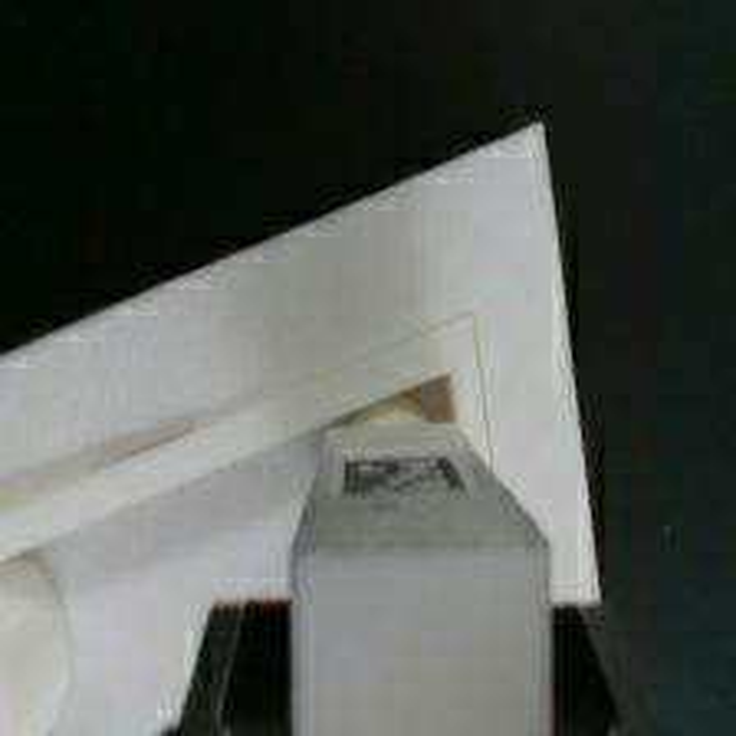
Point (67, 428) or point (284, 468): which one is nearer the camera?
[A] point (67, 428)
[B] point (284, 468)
[A] point (67, 428)
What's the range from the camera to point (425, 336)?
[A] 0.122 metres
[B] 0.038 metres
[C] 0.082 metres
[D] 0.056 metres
[A] 0.122 metres
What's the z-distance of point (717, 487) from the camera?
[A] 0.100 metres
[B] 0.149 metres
[B] 0.149 metres
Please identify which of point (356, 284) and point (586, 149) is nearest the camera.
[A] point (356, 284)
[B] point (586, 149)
[A] point (356, 284)
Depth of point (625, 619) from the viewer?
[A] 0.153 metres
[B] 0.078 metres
[A] 0.153 metres
